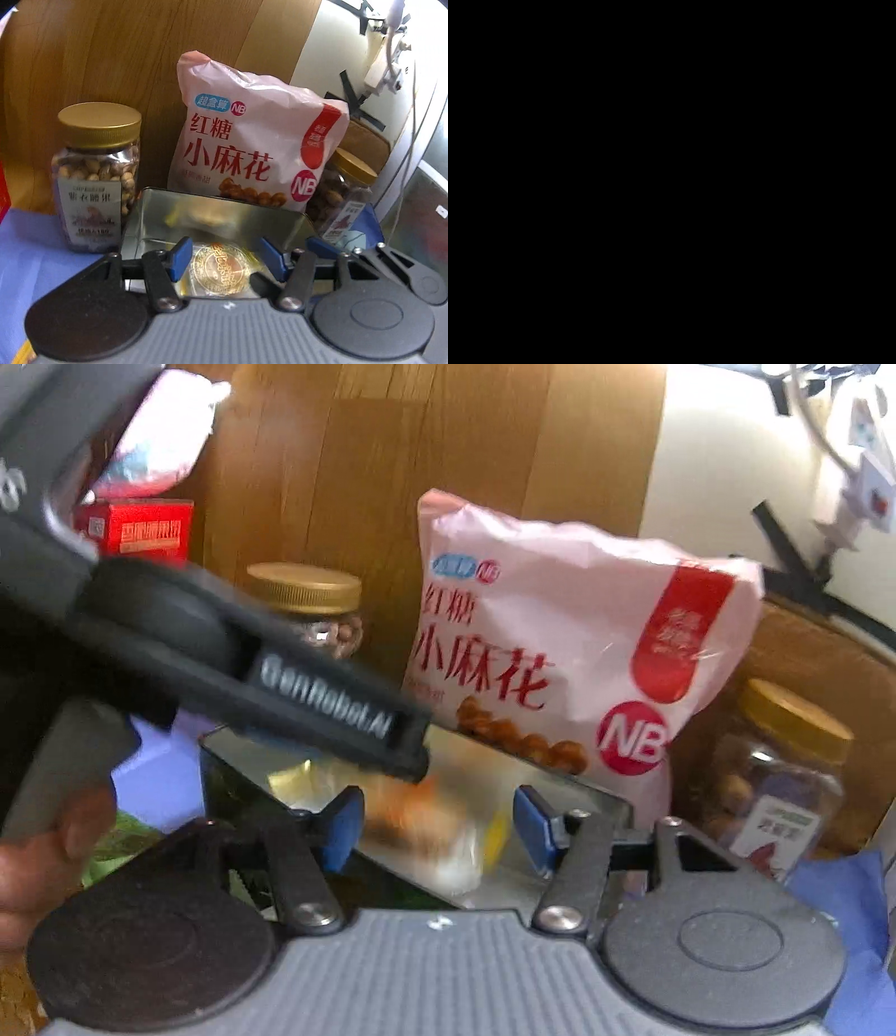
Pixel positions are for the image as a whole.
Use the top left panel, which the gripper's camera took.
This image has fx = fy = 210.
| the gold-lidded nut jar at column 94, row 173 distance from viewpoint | 15.6 centimeters |
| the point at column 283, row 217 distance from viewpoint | 25.5 centimeters |
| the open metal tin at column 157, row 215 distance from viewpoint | 21.8 centimeters |
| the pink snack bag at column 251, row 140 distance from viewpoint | 21.0 centimeters |
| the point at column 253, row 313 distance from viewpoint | 5.4 centimeters |
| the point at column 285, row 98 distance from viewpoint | 20.5 centimeters |
